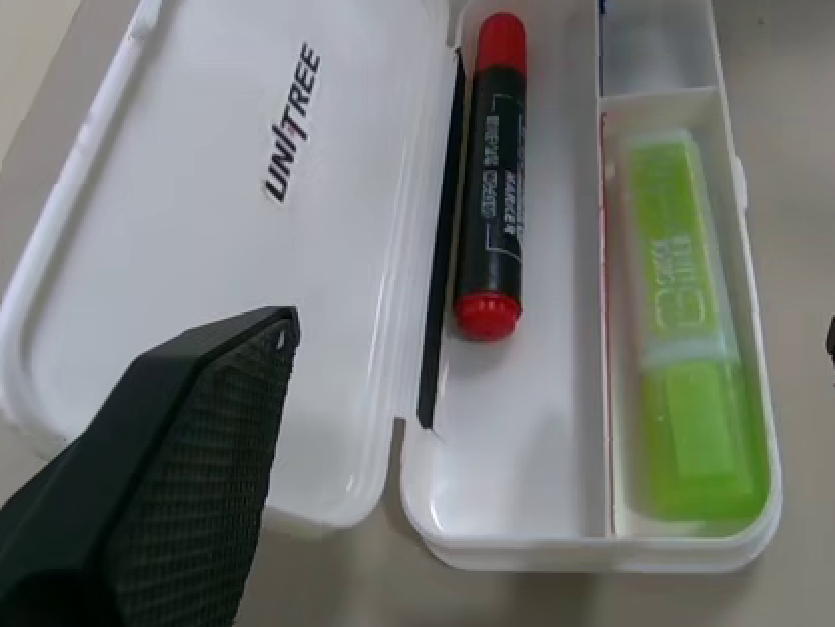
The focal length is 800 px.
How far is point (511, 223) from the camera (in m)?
0.231
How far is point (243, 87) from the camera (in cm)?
18.9
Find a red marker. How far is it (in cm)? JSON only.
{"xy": [485, 305], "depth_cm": 21.4}
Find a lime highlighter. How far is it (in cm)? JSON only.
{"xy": [699, 421], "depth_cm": 18.6}
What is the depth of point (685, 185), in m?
0.228
